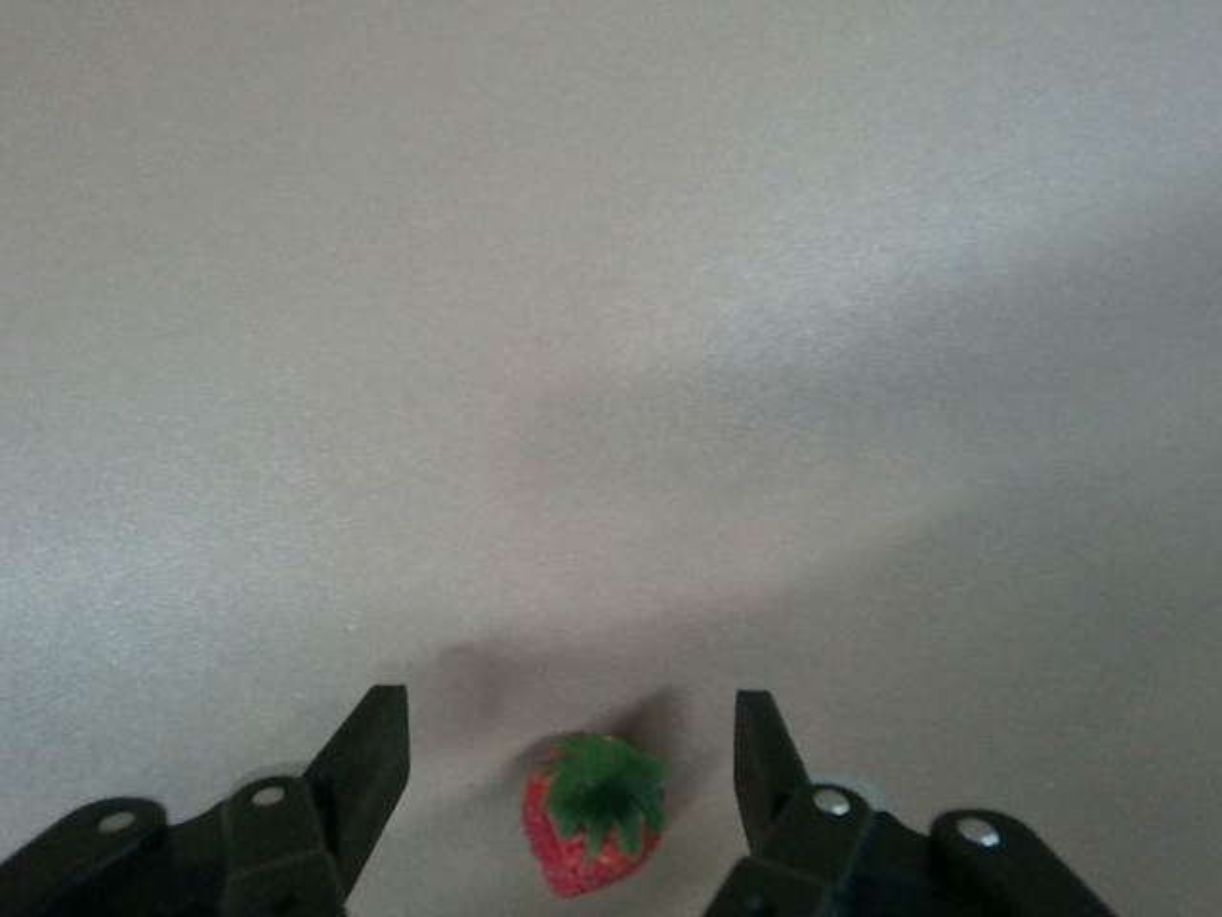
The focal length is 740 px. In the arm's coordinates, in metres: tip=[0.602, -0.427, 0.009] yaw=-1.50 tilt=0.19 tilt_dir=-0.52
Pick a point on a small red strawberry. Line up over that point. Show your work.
Small red strawberry: at (594, 837)
Going straight down, the gripper lands at: (570, 746)
Offset right in the picture ≈ 0.004 m
Offset up in the picture ≈ -0.015 m
Picture right, in the arm's axes = (cos(yaw), sin(yaw)) = (cos(-1.50), sin(-1.50)) = (0.071, -0.997)
Picture up, in the arm's axes = (-sin(yaw), cos(yaw)) = (0.997, 0.071)
Move = offset right × picture right + offset up × picture up = 0.004 × (0.071, -0.997) + (-0.015) × (0.997, 0.071) = (-0.015, -0.005) m
Goal = tip + move = (0.602, -0.427) + (-0.015, -0.005) = (0.587, -0.432) m
Length of the move = √((-0.015)² + (-0.005)²) = 0.016 m
Lined up before the move (within 0.02 m)? 0.016 < 0.02, so yes
